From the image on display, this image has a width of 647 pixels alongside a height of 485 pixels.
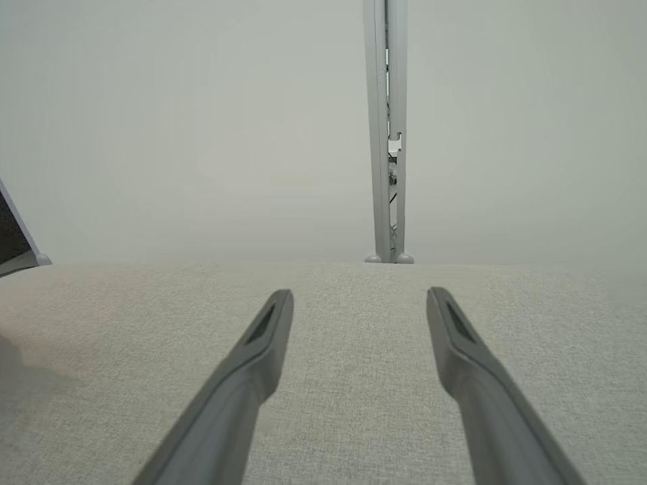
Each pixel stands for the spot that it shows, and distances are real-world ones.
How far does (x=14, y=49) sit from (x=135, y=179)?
0.348 metres

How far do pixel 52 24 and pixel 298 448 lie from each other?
0.931 meters

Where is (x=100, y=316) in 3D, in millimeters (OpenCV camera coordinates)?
(-255, 86, 396)

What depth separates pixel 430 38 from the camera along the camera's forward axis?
1.890 ft

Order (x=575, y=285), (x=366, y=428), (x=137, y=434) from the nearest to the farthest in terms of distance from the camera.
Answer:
(x=366, y=428) < (x=137, y=434) < (x=575, y=285)

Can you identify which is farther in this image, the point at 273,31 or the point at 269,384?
the point at 273,31

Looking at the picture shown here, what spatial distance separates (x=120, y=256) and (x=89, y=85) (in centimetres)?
41.2

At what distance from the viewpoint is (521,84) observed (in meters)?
0.562

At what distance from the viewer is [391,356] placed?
27.8 cm

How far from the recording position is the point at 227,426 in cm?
6.2

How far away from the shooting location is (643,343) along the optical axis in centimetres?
26.0

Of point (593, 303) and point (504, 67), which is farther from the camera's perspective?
point (504, 67)

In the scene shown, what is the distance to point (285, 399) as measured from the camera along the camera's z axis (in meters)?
0.249

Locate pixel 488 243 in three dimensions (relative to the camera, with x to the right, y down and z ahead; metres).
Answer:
(0.355, 0.001, 0.685)

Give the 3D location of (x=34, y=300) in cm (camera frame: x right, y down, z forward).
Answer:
(-38.8, 7.8, 46.9)

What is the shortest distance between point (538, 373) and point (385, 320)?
0.462 ft

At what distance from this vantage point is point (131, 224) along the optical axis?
0.892 meters

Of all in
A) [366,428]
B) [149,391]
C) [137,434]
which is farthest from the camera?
[149,391]

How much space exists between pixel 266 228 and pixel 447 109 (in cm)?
46.0

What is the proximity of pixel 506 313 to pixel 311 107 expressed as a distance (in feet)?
1.727

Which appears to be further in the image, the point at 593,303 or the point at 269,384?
the point at 593,303

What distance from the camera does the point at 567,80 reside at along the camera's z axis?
539mm

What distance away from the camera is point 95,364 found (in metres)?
0.316
